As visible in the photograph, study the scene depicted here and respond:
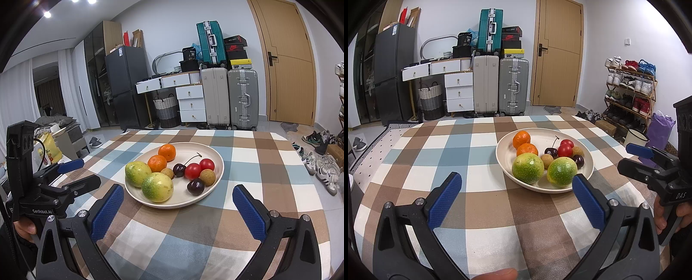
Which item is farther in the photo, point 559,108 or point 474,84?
point 559,108

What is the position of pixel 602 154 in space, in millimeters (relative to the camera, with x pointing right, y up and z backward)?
(223, -51, -289)

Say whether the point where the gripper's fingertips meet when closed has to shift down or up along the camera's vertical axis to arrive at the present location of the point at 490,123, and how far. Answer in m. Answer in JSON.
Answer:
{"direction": "up", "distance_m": 0.073}

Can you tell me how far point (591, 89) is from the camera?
1903 mm

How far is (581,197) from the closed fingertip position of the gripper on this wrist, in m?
0.069

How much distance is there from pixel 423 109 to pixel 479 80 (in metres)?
0.824

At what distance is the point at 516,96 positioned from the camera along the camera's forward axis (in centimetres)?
153.2

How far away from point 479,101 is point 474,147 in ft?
4.377

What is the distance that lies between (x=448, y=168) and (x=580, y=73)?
253.0 centimetres

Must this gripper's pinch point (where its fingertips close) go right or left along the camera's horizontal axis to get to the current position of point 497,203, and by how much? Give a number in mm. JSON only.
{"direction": "left", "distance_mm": 27}

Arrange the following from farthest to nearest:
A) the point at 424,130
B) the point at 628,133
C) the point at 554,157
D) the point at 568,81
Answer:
the point at 568,81, the point at 628,133, the point at 424,130, the point at 554,157

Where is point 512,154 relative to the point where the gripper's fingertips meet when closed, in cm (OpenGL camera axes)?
(-0.7, -0.5, -14.4)

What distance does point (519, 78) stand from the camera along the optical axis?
1436mm

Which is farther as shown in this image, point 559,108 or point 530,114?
point 559,108

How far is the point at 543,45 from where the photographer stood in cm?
170.7

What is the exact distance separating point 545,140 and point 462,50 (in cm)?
148.9

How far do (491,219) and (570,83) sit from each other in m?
2.447

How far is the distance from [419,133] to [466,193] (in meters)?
0.276

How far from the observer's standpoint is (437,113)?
1471 millimetres

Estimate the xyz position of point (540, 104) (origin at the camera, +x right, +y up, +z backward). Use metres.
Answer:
(0.417, 0.532, -2.212)

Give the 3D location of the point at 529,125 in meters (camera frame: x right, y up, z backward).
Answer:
(0.041, 0.031, -0.414)

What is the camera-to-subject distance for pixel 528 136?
0.909ft

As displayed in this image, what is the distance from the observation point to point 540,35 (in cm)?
161.1

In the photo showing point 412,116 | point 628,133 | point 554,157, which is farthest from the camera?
point 412,116

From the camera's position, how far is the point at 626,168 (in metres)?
0.102

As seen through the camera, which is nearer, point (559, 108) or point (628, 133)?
point (628, 133)

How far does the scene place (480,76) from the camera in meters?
1.357
